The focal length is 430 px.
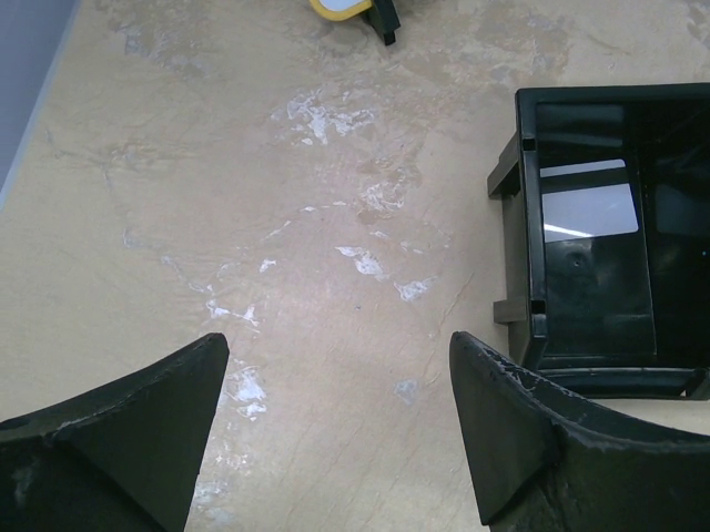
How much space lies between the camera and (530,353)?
23.5 cm

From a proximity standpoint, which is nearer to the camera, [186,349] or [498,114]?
[186,349]

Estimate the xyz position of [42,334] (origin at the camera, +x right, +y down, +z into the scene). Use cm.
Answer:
(-23.6, 4.8, 31.7)

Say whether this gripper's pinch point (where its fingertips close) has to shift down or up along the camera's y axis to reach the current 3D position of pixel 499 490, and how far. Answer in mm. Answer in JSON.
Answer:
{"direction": "down", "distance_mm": 25}

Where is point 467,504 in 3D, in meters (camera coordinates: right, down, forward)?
(0.072, 0.157, 0.286)

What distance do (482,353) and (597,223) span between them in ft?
0.77

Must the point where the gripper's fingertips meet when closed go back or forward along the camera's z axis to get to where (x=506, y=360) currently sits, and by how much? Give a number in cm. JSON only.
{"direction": "back", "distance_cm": 3.5}

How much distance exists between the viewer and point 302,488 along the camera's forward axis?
29.3cm

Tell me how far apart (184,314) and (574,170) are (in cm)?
30.0

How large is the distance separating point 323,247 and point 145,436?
232mm

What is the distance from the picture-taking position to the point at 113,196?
33.0cm

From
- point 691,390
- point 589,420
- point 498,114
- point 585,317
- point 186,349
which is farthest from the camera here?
point 498,114

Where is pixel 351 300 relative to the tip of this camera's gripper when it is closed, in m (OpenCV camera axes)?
(0.001, -0.003, 0.160)

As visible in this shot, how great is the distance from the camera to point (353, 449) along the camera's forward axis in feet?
0.97

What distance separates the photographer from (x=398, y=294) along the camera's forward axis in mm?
307

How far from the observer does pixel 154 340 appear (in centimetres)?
31.2

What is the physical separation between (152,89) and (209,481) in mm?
301

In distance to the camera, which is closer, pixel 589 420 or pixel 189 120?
pixel 589 420

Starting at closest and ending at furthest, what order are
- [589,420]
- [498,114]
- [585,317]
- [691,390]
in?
[589,420] < [691,390] < [585,317] < [498,114]

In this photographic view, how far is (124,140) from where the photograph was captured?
336 millimetres

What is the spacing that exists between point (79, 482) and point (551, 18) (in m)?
0.40

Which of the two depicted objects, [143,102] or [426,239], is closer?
[426,239]

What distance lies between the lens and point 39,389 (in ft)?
1.02

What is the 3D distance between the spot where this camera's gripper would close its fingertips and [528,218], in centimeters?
13.9

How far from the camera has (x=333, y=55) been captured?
1.102 ft

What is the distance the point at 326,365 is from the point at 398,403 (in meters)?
0.06

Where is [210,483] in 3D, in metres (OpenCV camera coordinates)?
(-0.104, 0.148, 0.296)
